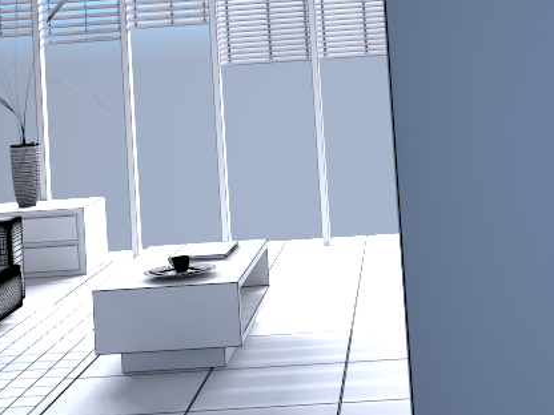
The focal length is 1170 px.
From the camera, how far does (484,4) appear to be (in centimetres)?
229

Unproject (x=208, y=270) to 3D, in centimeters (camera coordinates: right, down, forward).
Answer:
(-31, 28, 555)

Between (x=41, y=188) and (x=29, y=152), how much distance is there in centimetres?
47

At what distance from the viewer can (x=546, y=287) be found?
92.4 inches

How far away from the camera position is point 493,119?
231cm

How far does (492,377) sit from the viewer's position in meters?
2.38

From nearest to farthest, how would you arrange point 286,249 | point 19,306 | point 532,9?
point 532,9
point 19,306
point 286,249

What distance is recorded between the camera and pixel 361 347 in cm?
565

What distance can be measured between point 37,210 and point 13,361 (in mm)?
2413

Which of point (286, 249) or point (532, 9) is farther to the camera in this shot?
point (286, 249)

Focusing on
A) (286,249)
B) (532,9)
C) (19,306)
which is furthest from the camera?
(286,249)

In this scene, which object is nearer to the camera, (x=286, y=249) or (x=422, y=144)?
(x=422, y=144)

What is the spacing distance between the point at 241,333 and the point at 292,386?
1.36ft

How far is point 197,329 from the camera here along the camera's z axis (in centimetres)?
541

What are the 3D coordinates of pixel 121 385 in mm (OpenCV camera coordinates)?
(-661, 743, 5366)

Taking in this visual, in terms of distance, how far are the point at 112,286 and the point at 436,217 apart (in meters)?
3.33

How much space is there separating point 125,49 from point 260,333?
127 inches

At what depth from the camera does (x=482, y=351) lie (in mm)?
2376

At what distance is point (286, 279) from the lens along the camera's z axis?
24.5 feet

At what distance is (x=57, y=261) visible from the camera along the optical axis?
824cm

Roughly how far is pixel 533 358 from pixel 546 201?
0.31m

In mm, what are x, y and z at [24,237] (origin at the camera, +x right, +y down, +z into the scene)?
(-1694, 180, 8240)
